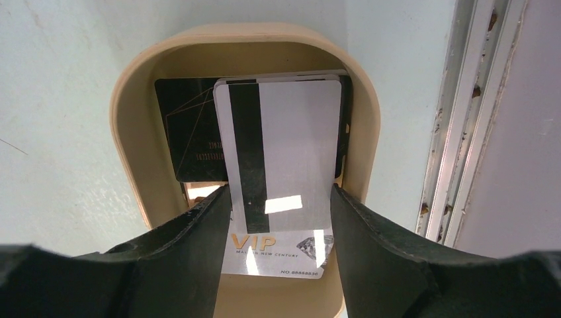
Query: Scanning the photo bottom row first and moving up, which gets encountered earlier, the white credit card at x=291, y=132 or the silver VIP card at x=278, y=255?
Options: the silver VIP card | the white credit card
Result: the silver VIP card
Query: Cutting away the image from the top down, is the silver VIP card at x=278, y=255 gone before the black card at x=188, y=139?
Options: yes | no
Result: no
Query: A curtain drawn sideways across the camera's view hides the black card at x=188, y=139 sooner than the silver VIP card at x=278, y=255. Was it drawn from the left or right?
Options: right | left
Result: left
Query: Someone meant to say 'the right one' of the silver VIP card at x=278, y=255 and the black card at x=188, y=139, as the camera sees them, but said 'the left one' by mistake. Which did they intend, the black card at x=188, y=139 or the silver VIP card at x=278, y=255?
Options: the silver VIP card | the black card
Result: the silver VIP card
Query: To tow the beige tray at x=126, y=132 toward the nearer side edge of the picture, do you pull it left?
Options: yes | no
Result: yes
